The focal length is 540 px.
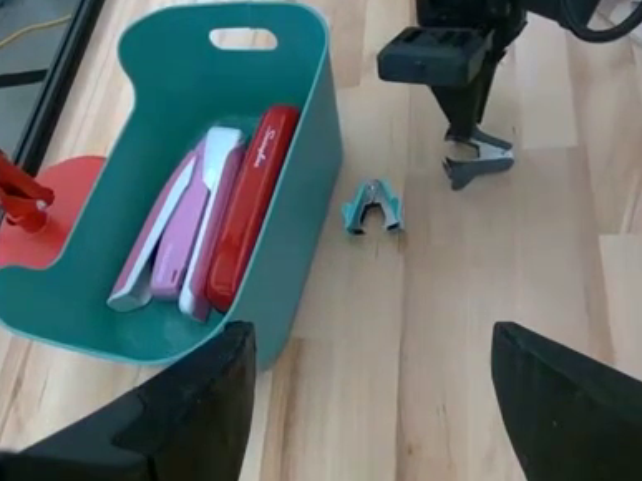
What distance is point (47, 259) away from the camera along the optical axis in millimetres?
465

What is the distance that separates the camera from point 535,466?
87 millimetres

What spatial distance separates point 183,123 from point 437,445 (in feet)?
1.127

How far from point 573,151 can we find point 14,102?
223.2 centimetres

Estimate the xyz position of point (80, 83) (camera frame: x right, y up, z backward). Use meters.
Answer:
(-0.272, 0.177, -0.615)

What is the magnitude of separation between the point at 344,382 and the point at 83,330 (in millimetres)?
197

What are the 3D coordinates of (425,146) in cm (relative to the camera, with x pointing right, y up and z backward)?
(8.8, 7.8, -45.3)

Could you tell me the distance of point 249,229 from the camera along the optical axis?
394mm

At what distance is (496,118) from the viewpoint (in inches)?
17.64

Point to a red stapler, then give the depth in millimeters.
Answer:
(249, 203), 400 millimeters

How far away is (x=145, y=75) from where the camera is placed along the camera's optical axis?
453 mm

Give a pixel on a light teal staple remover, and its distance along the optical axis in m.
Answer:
[374, 209], 0.434 m

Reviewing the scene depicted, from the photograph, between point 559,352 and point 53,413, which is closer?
point 559,352

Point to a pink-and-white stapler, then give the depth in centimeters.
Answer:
(184,219), 43.5 centimeters

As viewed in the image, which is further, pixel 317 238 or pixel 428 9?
pixel 317 238

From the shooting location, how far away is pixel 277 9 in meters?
0.402

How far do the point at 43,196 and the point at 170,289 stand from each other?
13.8 centimetres

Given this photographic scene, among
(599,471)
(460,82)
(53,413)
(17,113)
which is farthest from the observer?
(17,113)

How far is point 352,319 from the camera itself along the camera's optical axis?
39.5cm

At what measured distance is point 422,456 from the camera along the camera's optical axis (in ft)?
1.112
